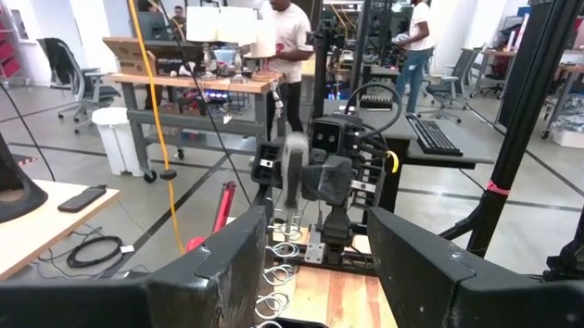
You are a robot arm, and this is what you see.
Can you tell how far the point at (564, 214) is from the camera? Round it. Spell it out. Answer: nine feet
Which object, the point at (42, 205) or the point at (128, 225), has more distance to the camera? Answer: the point at (128, 225)
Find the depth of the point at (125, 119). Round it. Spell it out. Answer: ten feet
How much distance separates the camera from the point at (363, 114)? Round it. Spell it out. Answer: five feet
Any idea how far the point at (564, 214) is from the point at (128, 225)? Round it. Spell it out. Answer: thirteen feet
